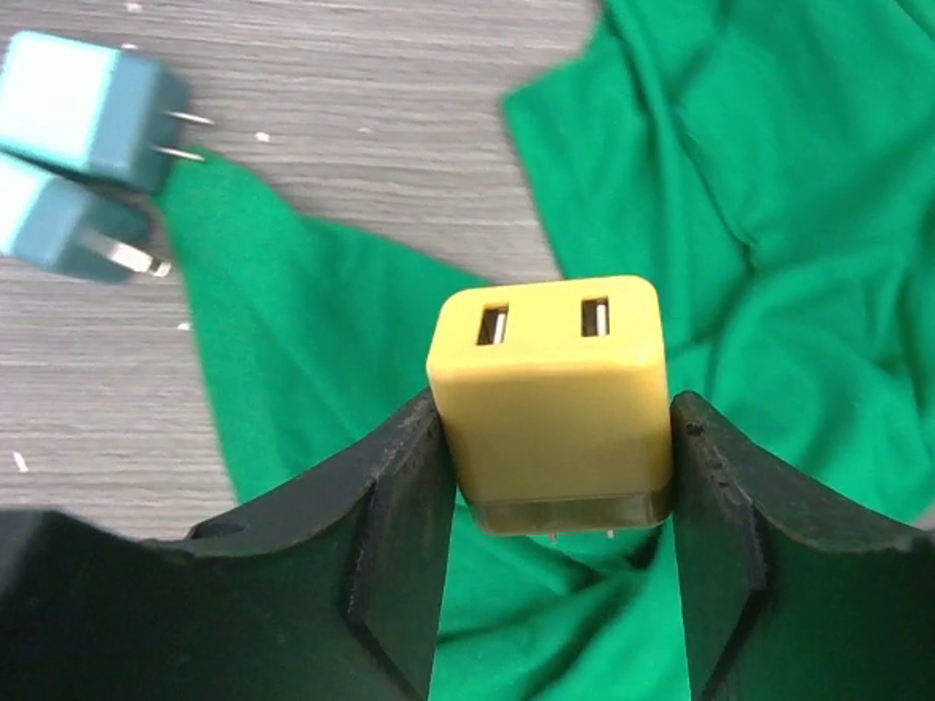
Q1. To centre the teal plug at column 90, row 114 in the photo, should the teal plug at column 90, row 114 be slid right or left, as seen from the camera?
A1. right

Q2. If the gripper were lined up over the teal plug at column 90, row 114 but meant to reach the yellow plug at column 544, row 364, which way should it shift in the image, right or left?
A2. right

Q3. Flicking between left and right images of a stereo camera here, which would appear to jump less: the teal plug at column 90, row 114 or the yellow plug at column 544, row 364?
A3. the teal plug

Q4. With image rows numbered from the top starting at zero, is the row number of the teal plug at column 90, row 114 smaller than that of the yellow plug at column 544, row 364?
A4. yes

